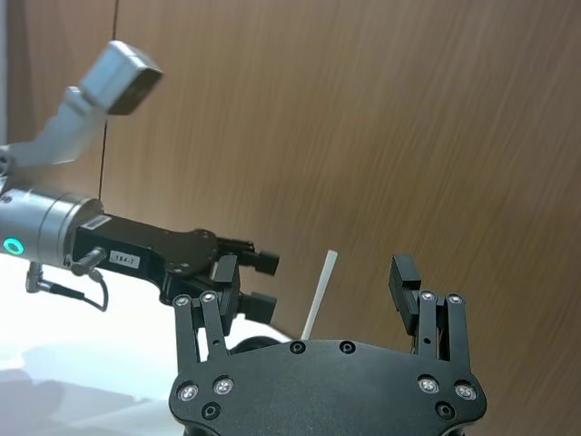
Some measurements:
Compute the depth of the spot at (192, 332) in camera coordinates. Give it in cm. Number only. 14.1
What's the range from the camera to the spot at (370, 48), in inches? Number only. 15.7
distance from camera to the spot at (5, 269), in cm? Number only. 50.9
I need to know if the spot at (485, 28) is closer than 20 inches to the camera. yes
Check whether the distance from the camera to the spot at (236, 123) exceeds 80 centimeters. no
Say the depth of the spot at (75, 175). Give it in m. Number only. 0.788
